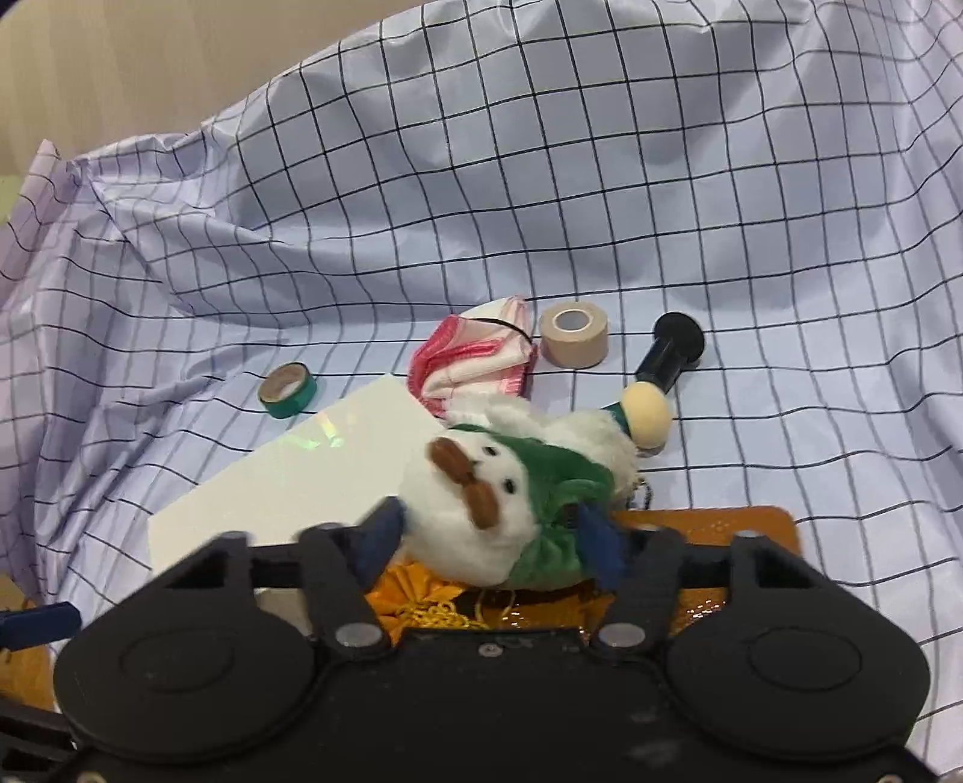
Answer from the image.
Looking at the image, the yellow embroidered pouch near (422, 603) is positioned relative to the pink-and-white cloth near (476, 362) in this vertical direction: down.
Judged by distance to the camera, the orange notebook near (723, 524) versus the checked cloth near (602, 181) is closer.
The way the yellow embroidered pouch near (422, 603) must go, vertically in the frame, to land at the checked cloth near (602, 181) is up.
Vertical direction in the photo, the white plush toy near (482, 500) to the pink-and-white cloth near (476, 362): up.
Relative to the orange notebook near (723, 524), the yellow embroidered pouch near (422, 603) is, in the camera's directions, 0.132 meters left, 0.016 meters down and 0.033 meters back.
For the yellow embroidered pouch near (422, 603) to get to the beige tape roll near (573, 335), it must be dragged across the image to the right.
